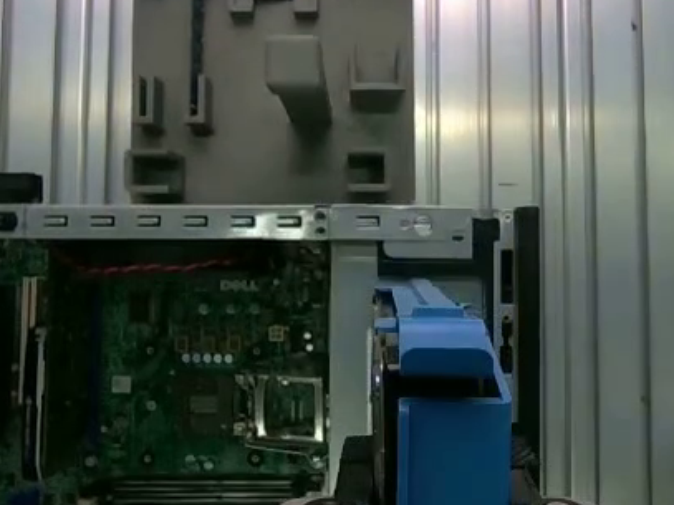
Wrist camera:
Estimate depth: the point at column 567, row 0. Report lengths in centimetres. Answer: 48.6 cm
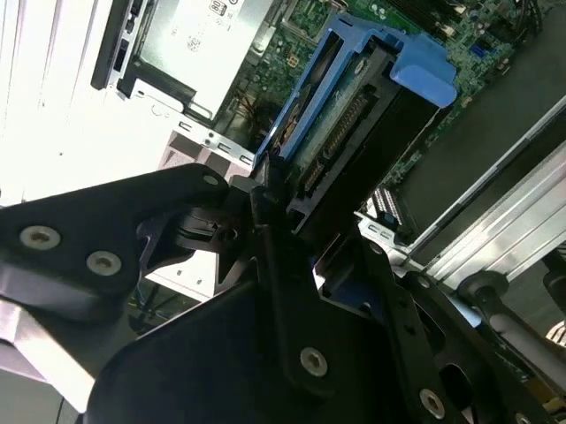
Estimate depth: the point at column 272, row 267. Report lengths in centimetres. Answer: 8.2 cm
